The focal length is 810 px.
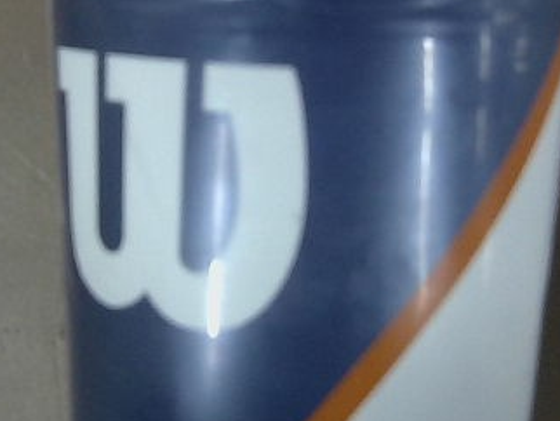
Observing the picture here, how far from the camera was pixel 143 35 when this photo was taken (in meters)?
0.09

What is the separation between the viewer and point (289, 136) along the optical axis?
8.7 cm

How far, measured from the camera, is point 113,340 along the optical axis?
10.0 centimetres

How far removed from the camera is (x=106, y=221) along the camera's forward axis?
9.6 cm

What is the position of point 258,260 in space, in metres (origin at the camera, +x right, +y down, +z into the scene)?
(-0.002, 0.006, 0.090)

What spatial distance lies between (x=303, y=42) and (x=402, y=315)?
0.03 meters

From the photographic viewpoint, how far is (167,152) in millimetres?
89

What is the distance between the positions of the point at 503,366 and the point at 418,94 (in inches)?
1.49

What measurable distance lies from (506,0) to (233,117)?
3.1cm

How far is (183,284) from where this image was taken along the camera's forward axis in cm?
9.3

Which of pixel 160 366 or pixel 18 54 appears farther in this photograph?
pixel 18 54

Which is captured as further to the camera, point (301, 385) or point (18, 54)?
point (18, 54)

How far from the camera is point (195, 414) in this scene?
0.10 metres

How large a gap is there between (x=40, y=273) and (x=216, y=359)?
84mm

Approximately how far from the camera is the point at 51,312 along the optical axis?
0.17 metres

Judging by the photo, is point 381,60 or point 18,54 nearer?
point 381,60

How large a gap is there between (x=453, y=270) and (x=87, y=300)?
1.77 inches

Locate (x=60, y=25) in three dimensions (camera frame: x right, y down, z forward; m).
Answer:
(-0.028, -0.023, 0.099)

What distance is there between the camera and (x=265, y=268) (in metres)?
0.09

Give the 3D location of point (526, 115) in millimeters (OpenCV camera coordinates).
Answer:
(27, -11, 93)
